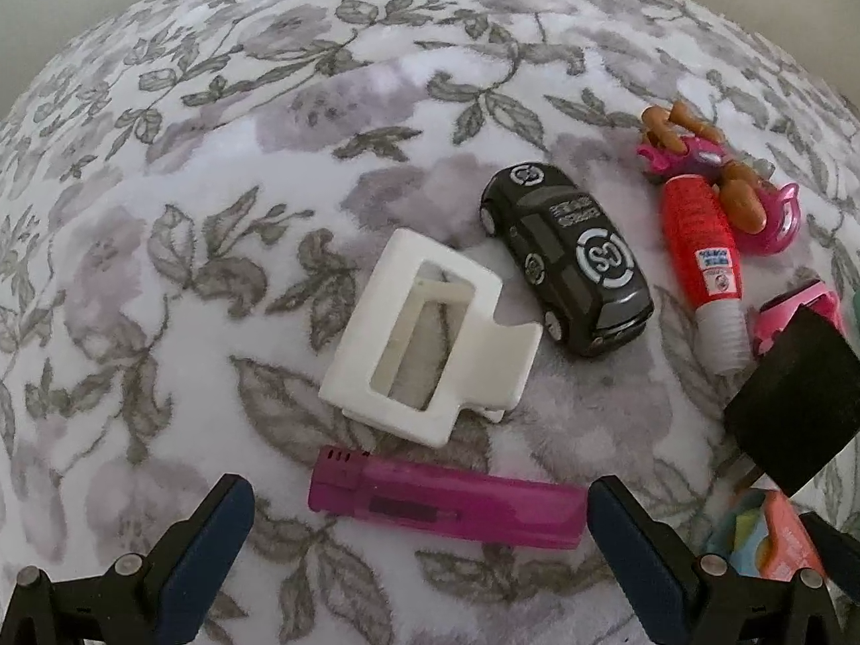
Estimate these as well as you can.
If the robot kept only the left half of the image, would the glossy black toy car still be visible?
No.

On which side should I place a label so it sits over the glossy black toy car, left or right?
Right.

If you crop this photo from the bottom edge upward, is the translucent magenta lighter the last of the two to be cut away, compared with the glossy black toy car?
No.

